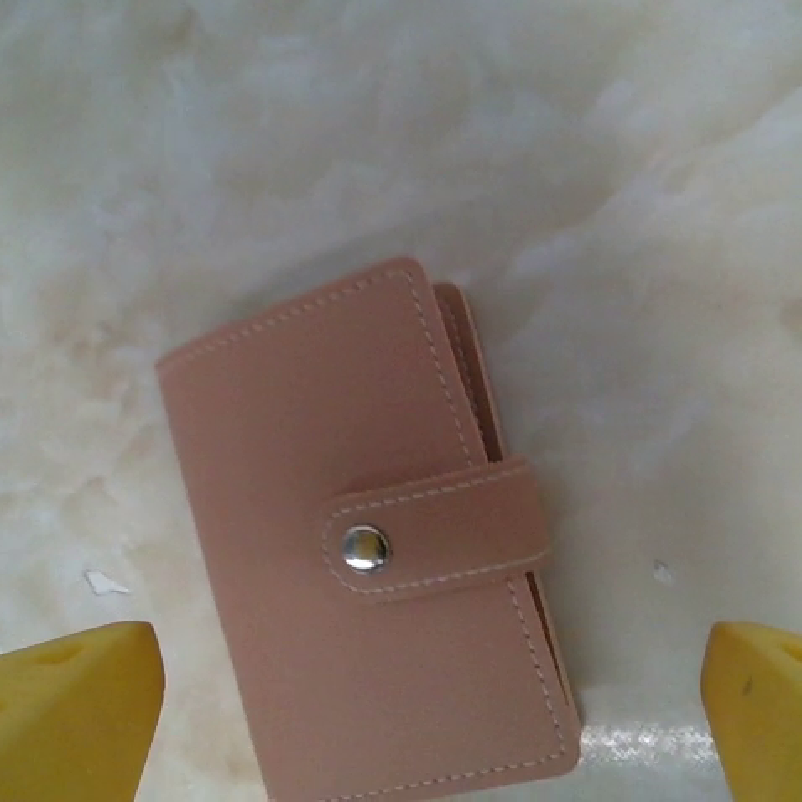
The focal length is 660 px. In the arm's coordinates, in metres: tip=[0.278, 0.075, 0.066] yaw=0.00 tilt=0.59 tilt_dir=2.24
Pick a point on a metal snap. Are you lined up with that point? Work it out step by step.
Metal snap: at (364, 546)
Spot straight below the gripper: (501, 594)
Error right in the picture ≈ -0.025 m
Error up in the picture ≈ 0.009 m
Picture right, in the arm's axes = (cos(yaw), sin(yaw)) = (cos(0.00), sin(0.00)) = (1.000, 0.000)
Picture up, in the arm's axes = (-sin(yaw), cos(yaw)) = (0.000, 1.000)
Move = error right × picture right + error up × picture up = -0.025 × (1.000, 0.000) + 0.009 × (0.000, 1.000) = (-0.025, 0.009) m
New position = tip + move = (0.278, 0.075) + (-0.025, 0.009) = (0.253, 0.084) m
Length of the move = √((-0.025)² + 0.009²) = 0.027 m
Lined up (within 0.02 m)? 0.027 ≥ 0.02, so no
